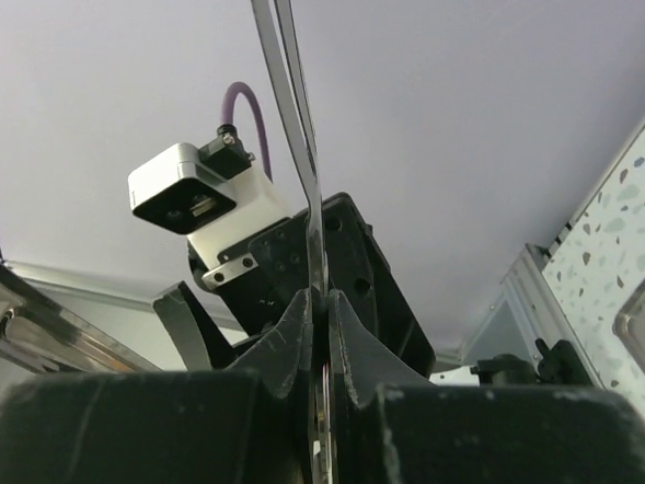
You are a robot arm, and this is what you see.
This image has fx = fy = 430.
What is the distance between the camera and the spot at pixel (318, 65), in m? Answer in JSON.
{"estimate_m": 0.571}
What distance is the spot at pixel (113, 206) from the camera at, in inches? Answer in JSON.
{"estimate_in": 29.1}
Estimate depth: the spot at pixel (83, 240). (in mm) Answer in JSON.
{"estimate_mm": 793}
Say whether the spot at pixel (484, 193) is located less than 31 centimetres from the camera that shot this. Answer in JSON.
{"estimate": false}
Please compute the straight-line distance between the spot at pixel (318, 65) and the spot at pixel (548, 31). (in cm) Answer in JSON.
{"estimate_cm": 29.2}
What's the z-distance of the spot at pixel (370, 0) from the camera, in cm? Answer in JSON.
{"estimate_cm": 52.2}
